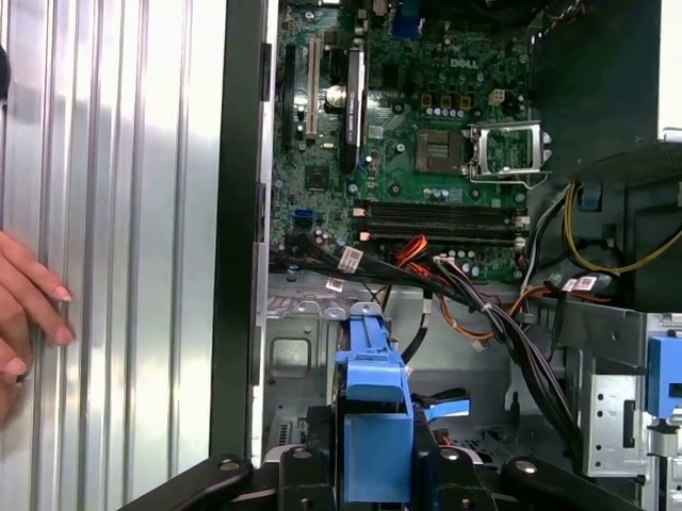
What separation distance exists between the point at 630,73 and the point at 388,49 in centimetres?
19.4

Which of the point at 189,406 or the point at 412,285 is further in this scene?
the point at 189,406

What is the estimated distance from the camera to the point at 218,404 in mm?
216

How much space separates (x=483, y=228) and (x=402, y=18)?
0.199 metres

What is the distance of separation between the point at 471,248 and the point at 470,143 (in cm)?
9.7

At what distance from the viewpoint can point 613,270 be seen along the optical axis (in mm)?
354

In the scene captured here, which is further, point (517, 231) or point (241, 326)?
point (517, 231)

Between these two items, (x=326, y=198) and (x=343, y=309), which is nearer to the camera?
(x=343, y=309)

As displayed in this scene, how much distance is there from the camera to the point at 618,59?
293 millimetres

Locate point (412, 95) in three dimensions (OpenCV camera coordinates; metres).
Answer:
(0.068, -0.150, 0.385)

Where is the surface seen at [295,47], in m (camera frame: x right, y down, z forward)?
(-0.038, -0.188, 0.372)

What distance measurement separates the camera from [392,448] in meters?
0.126

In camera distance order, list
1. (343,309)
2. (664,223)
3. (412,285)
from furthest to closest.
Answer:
(664,223) → (412,285) → (343,309)

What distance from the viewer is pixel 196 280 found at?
386 millimetres

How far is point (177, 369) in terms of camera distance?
0.385 m

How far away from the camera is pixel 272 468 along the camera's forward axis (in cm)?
11.0

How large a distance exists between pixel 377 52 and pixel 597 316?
0.286 metres

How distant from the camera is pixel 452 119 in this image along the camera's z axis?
15.27 inches

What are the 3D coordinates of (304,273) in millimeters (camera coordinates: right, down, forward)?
(-31, 12, 380)

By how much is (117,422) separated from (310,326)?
19.5cm

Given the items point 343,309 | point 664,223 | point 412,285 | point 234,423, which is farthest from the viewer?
point 664,223

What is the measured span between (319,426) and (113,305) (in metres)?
0.317

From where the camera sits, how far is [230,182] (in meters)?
0.218
